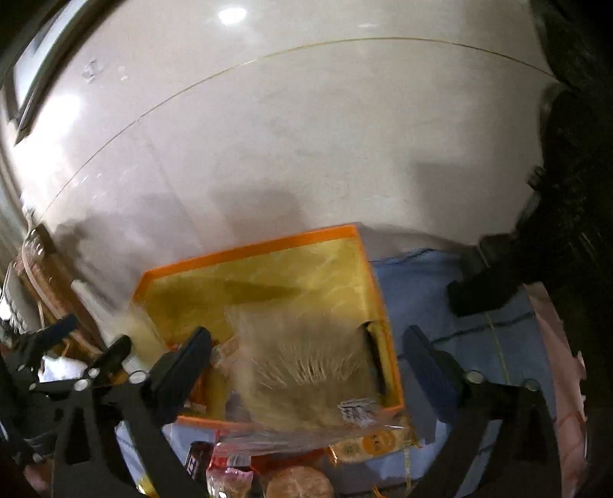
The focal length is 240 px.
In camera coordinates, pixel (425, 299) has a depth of 29.7 cm.
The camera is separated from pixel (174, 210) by 31.2 cm.
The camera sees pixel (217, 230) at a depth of 33.3 cm.
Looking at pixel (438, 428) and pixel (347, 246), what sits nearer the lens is pixel (438, 428).
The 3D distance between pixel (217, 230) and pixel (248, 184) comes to 9.7 cm.
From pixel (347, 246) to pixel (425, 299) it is 13.3 cm.
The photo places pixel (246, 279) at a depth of 33.4 cm.
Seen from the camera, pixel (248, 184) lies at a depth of 27.8 cm.
